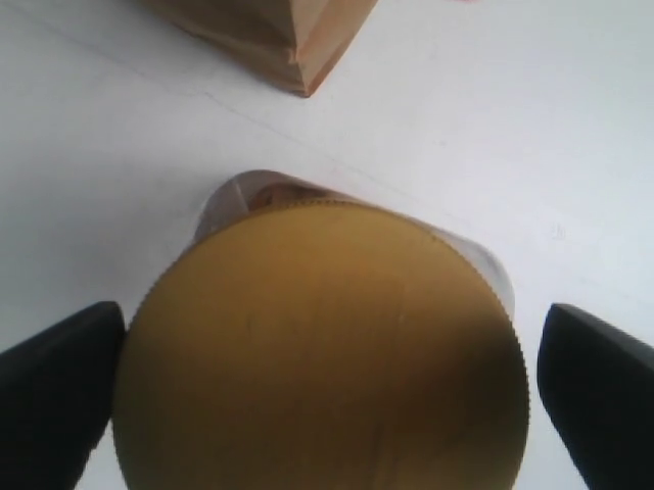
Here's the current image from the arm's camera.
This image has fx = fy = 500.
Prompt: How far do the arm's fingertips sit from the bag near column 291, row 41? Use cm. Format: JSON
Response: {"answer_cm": 11}

